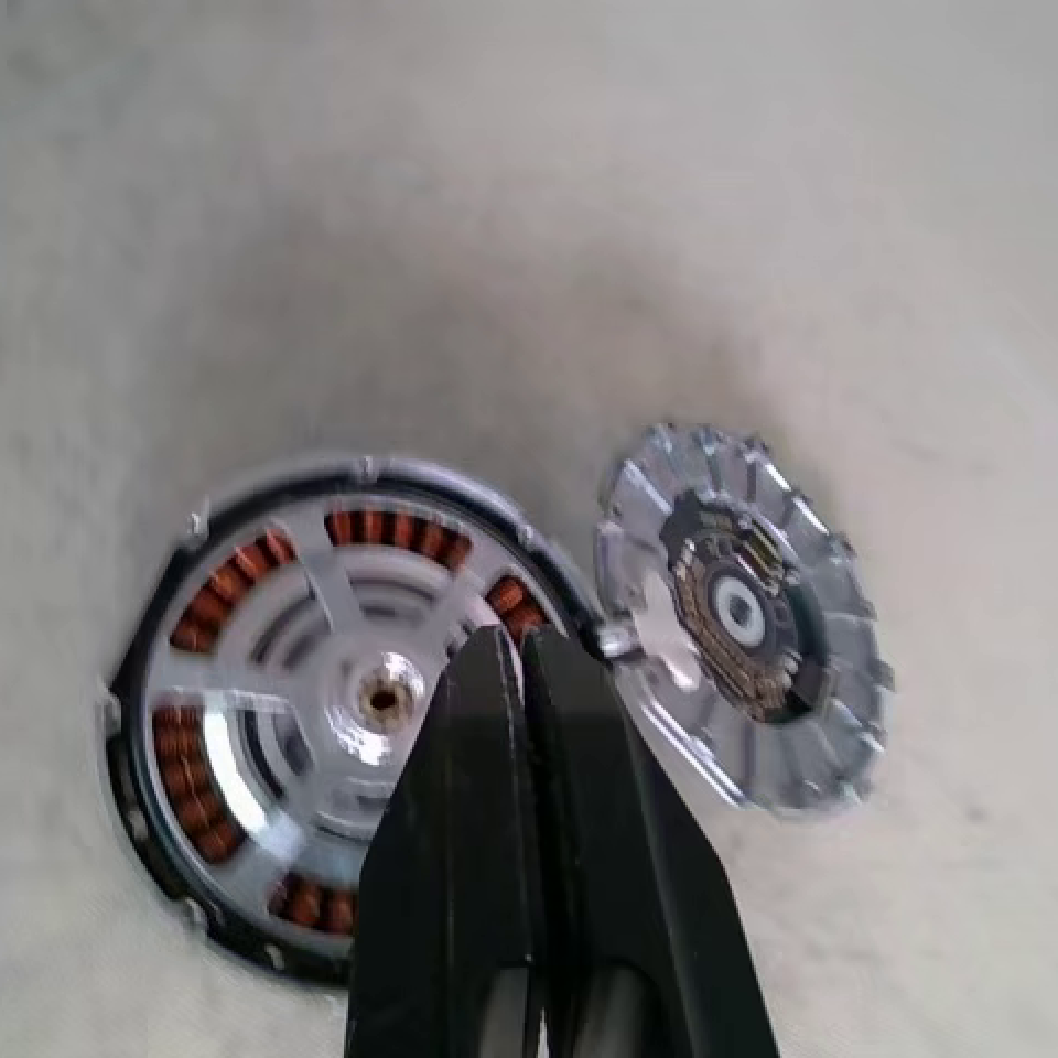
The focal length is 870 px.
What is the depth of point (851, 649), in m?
0.202
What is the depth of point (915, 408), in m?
0.251
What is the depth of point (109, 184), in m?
0.194
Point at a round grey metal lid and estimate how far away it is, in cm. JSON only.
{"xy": [741, 633], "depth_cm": 18.9}
